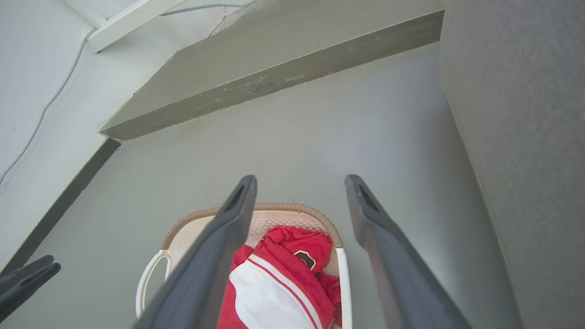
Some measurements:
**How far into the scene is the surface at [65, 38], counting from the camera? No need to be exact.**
56 centimetres

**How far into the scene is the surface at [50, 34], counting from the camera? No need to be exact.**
54 centimetres

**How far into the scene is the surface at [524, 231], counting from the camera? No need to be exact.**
17 centimetres

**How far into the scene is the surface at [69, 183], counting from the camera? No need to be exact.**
76 centimetres

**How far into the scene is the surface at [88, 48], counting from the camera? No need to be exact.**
61 centimetres

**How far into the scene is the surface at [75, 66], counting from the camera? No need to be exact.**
61 centimetres

